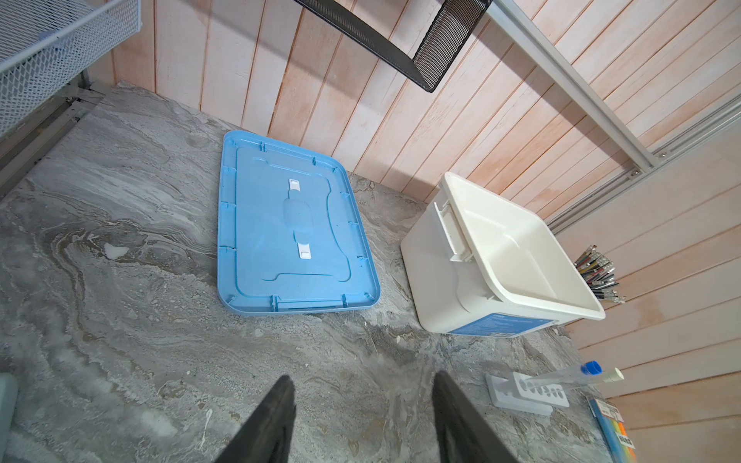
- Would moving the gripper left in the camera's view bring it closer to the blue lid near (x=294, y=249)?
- yes
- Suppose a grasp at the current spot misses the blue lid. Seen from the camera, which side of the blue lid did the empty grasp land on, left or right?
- right
